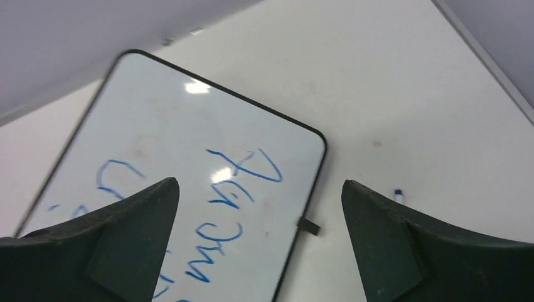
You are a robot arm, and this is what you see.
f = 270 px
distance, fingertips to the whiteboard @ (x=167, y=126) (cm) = 22.8
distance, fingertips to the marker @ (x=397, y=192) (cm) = 28.2
